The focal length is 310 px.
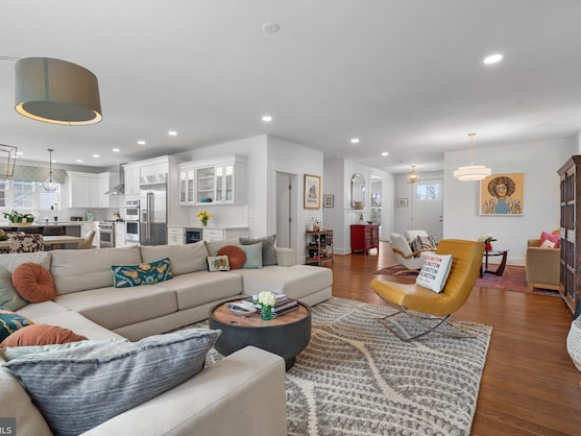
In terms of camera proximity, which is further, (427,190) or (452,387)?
(427,190)

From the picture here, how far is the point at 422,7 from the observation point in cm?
228

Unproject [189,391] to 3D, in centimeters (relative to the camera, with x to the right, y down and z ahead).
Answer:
(-30, 52, 90)

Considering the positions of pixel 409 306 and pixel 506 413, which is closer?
pixel 506 413

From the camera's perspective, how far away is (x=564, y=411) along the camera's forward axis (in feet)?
6.36

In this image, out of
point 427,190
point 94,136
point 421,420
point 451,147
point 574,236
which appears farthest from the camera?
point 427,190

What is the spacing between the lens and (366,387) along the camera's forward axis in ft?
6.88

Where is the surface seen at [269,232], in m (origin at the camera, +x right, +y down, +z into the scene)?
(-0.42, 0.28, 6.00)

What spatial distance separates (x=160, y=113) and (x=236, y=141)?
200 cm

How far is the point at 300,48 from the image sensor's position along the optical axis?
2.80m

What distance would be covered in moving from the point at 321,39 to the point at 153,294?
269 centimetres

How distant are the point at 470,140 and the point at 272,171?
161 inches

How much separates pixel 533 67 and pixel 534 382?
2.98 metres

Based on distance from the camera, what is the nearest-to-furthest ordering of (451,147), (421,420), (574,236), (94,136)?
(421,420), (574,236), (94,136), (451,147)

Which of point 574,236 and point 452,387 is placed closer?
point 452,387

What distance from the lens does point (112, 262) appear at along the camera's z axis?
302 cm

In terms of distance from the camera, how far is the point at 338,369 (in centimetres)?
231

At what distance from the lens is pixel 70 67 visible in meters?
1.63

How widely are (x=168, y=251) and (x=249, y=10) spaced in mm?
2557

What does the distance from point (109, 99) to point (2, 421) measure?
426cm

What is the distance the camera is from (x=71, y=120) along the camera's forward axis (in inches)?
79.8

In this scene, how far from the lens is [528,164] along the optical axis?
676 cm

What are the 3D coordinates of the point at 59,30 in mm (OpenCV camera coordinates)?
(-1890, -1531, 2432)
